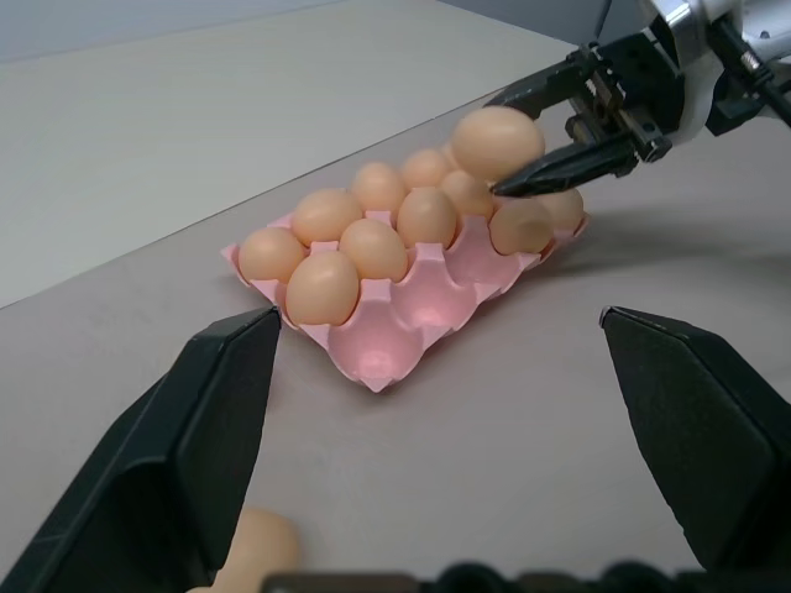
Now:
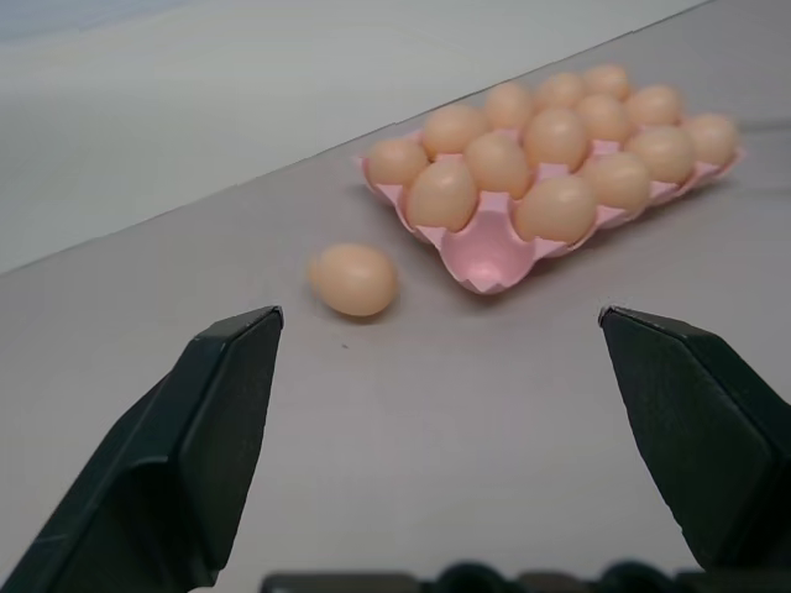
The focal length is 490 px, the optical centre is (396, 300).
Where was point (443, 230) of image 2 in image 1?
[327, 327]
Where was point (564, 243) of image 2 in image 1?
[449, 327]
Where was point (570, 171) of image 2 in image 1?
[445, 249]
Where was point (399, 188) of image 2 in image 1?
[275, 283]
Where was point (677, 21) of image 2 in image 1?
hidden
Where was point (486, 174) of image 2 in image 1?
[365, 262]
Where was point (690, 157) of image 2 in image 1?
[550, 226]
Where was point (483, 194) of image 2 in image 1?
[364, 282]
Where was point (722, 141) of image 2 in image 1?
[572, 210]
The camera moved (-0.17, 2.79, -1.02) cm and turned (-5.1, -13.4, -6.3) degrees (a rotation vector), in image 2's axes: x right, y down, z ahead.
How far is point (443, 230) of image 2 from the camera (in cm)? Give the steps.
Match in image 1: (327, 327)
Lens distortion: small
With the camera's turn undone = (327, 327) rotated by (5.1, 13.4, 6.3) degrees = (442, 282)
Disparity in y = 282 - 230 = 52 px
Pixels from centre = 282 - 300 = -18 px
Depth = (focal length * move down - pixels from centre * move ahead) / disparity = (490 * 2.79 - (-18) * (-1.02)) / 52 = (1367.1 - 18.36) / 52 = 1348.74 / 52 = 25.9 cm
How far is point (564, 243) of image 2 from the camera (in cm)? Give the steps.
Match in image 1: (449, 327)
Lens distortion: small
With the camera's turn undone = (449, 327) rotated by (5.1, 13.4, 6.3) degrees = (569, 296)
Disparity in y = 296 - 243 = 53 px
Pixels from centre = 296 - 300 = -4 px
Depth = (focal length * move down - pixels from centre * move ahead) / disparity = (490 * 2.79 - (-4) * (-1.02)) / 53 = (1367.1 - 4.08) / 53 = 1363.02 / 53 = 25.7 cm
